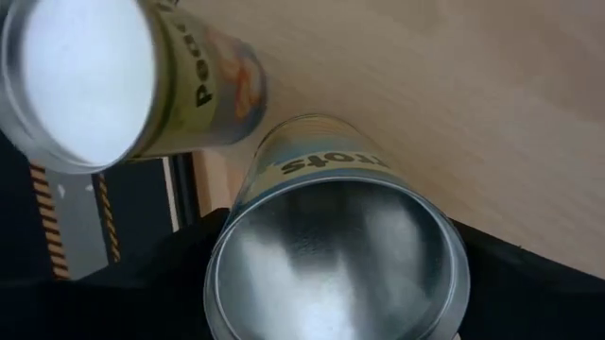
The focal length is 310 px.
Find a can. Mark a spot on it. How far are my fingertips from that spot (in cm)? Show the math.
Where the fingertips would meet: pixel (333, 226), depth ≈ 11.0 cm
Can: pixel (338, 265), depth ≈ 9.1 cm
Forward = object depth - fingertip depth = 9.1 - 11.0 = -1.9 cm
Right of the fingertips ≈ 0.0 cm
Down from the fingertips ≈ 0.9 cm
Distance = sqrt(forward^2 + right^2 + down^2) = sqrt((-1.9)^2 + 0.0^2 + 0.9^2) = 2.1 cm
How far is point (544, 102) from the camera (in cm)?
14.9
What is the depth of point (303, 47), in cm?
16.7
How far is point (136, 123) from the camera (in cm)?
8.5
